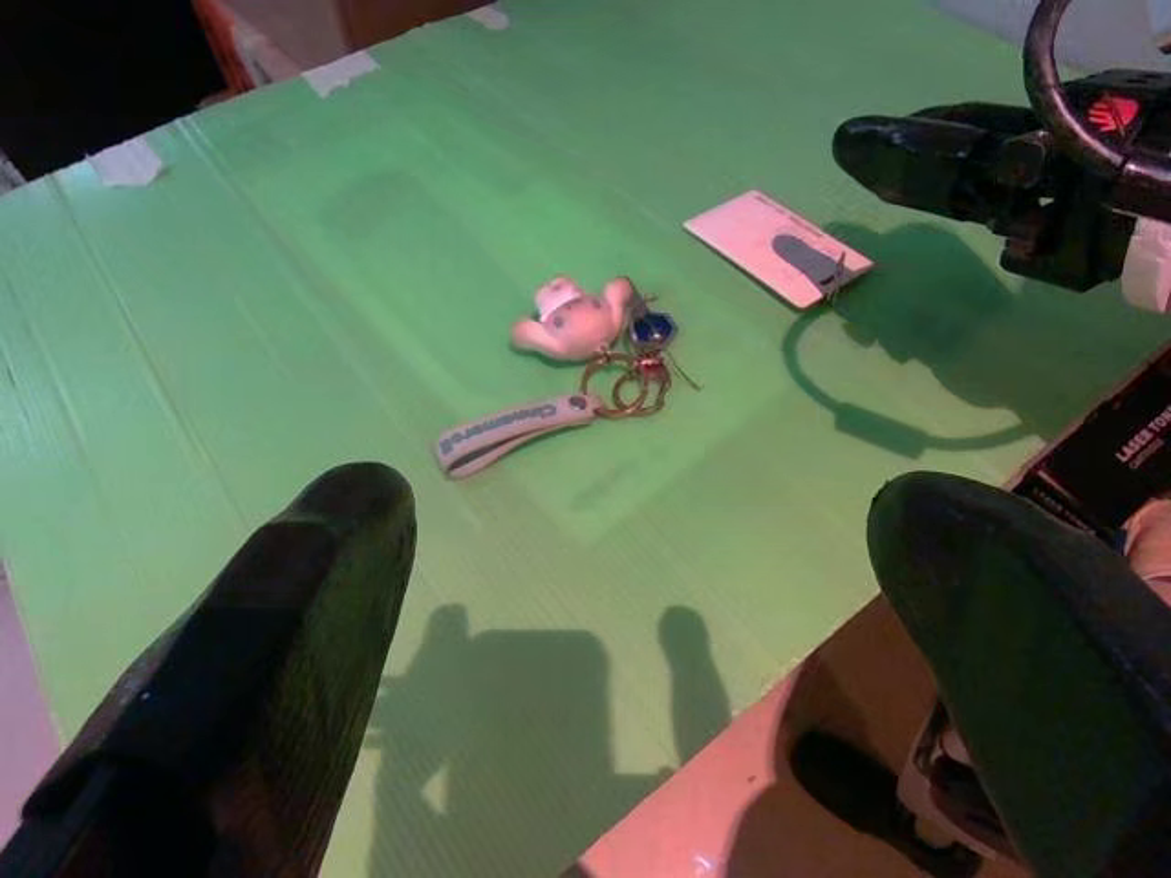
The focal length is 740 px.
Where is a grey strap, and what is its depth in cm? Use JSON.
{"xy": [478, 443], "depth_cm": 28.4}
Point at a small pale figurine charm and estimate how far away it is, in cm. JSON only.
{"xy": [575, 328], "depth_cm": 30.7}
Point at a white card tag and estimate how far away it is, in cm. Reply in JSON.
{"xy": [802, 264], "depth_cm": 35.5}
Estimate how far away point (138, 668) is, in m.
0.061
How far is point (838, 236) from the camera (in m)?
0.370
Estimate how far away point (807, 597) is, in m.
0.262
